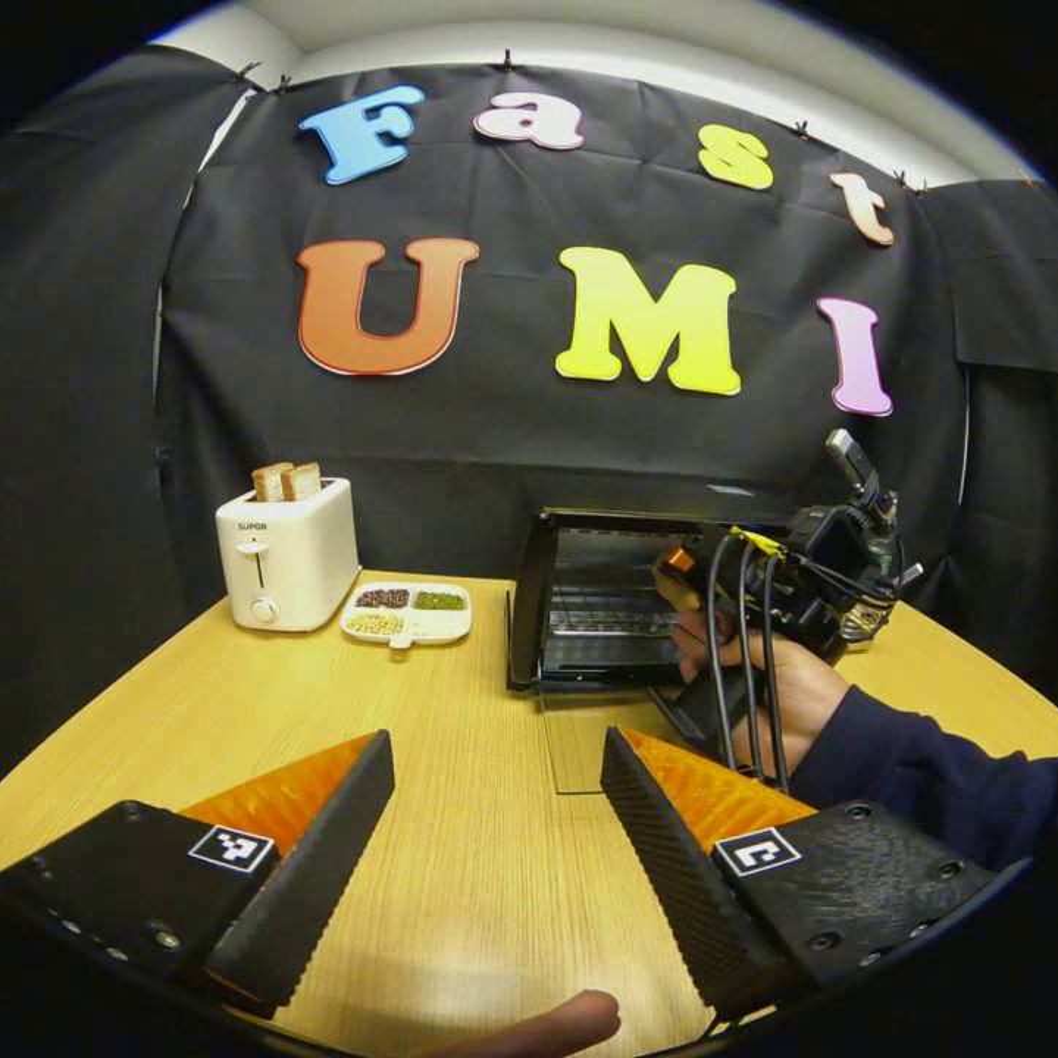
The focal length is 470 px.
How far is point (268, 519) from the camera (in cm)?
42.2
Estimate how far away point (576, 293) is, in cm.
69.1
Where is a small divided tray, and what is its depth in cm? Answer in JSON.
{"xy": [401, 612], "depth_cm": 51.2}
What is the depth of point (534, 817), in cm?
25.5
